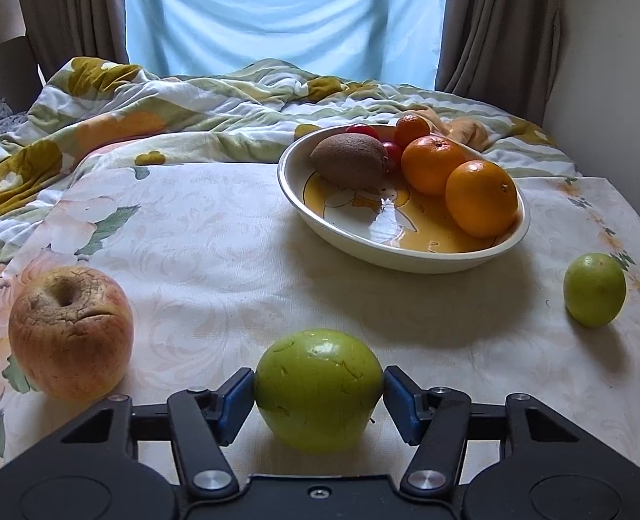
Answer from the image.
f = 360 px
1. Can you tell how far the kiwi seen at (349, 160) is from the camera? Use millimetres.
277mm
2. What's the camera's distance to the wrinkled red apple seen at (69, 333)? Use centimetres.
13cm
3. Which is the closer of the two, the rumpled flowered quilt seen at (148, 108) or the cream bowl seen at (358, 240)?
the cream bowl
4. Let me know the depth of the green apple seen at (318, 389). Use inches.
5in
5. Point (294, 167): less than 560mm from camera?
yep
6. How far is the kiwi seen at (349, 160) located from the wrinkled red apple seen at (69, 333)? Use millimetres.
226mm
